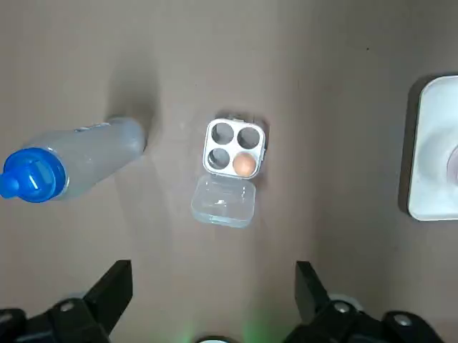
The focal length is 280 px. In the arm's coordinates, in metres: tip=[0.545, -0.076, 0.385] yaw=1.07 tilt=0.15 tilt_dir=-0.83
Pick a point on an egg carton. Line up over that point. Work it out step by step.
Egg carton: pixel (235, 146)
Going straight down, the gripper lands at: (238, 150)
Error right in the picture ~ -0.006 m
Error up in the picture ~ 0.007 m
Picture right, in the arm's axes = (cos(yaw), sin(yaw)) = (cos(1.07), sin(1.07)) = (0.480, 0.877)
Picture up, in the arm's axes = (-sin(yaw), cos(yaw)) = (-0.877, 0.480)
Move = error right * picture right + error up * picture up = -0.006 * (0.480, 0.877) + 0.007 * (-0.877, 0.480) = (-0.009, -0.002) m
Target = tip + move = (0.545, -0.076) + (-0.009, -0.002) = (0.536, -0.078) m
Length of the move = sqrt((-0.009)**2 + (-0.002)**2) = 0.009 m
Lined up to begin with (within 0.02 m)? 0.009 < 0.02, so yes
